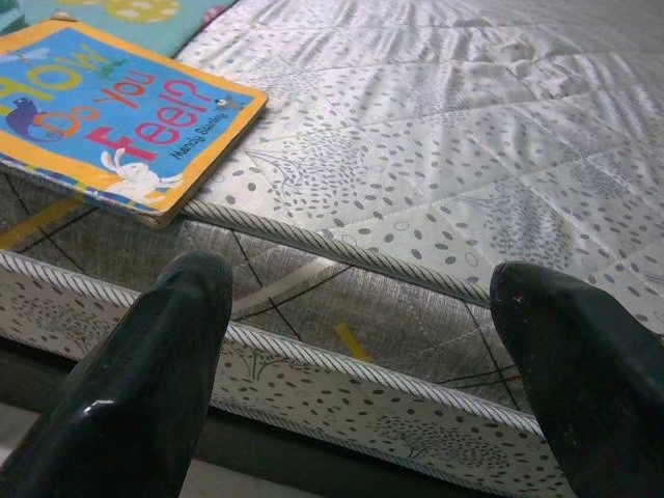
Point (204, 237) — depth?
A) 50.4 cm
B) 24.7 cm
B) 24.7 cm
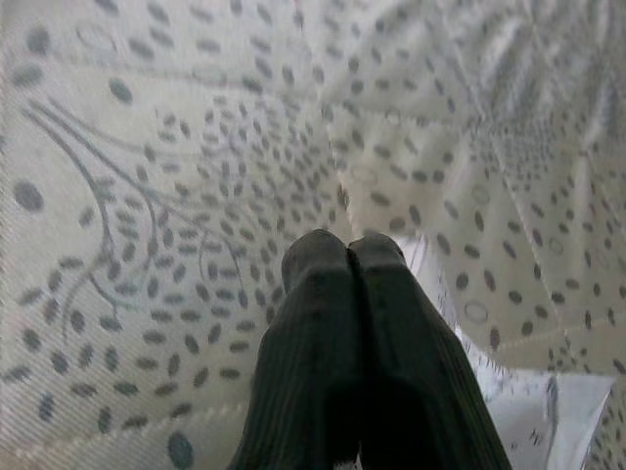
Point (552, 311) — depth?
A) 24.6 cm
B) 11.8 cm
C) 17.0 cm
C) 17.0 cm
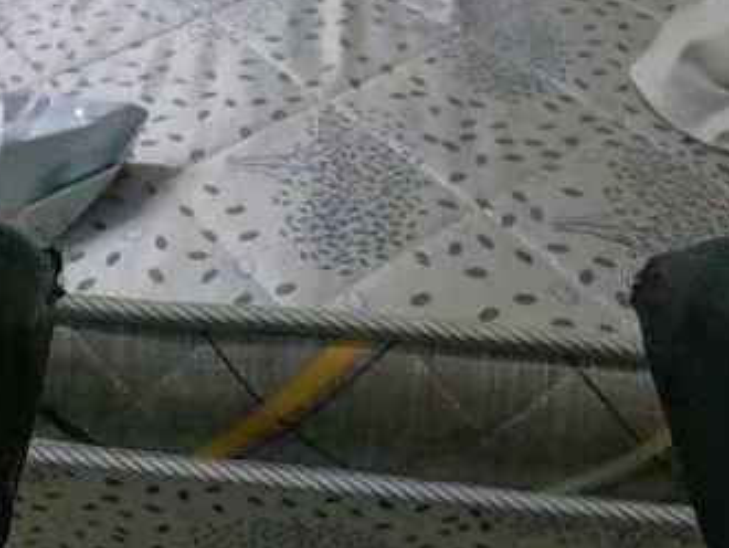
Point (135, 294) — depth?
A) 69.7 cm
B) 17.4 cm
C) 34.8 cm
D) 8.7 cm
C) 34.8 cm
